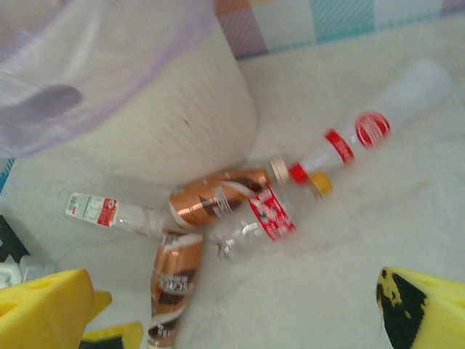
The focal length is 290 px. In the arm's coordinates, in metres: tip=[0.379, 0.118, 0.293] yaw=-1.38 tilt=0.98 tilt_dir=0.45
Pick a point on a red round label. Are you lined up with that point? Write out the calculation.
Red round label: at (372, 125)
Where the gripper would land if lowered straight down: (323, 309)
Error right in the picture: about 0.090 m
Error up in the picture: about 0.188 m
Picture right, in the arm's axes = (cos(yaw), sin(yaw)) = (cos(-1.38), sin(-1.38)) = (0.190, -0.982)
Picture up, in the arm's axes = (-sin(yaw), cos(yaw)) = (0.982, 0.190)
Move = error right * picture right + error up * picture up = 0.090 * (0.190, -0.982) + 0.188 * (0.982, 0.190) = (0.202, -0.053) m
Goal = tip + move = (0.379, 0.118) + (0.202, -0.053) = (0.581, 0.065) m
Length of the move = sqrt(0.202^2 + (-0.053)^2) = 0.209 m
Lined up (within 0.02 m)? 0.209 >= 0.02, so no
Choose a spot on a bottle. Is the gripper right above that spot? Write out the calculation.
Bottle: at (425, 83)
Where the gripper would land if lowered straight down: (323, 309)
Error right in the picture: about 0.166 m
Error up in the picture: about 0.250 m
Picture right, in the arm's axes = (cos(yaw), sin(yaw)) = (cos(-1.38), sin(-1.38)) = (0.190, -0.982)
Picture up, in the arm's axes = (-sin(yaw), cos(yaw)) = (0.982, 0.190)
Move = error right * picture right + error up * picture up = 0.166 * (0.190, -0.982) + 0.250 * (0.982, 0.190) = (0.277, -0.116) m
Goal = tip + move = (0.379, 0.118) + (0.277, -0.116) = (0.656, 0.002) m
Length of the move = sqrt(0.277^2 + (-0.116)^2) = 0.300 m
Lined up (within 0.02 m)? 0.300 >= 0.02, so no
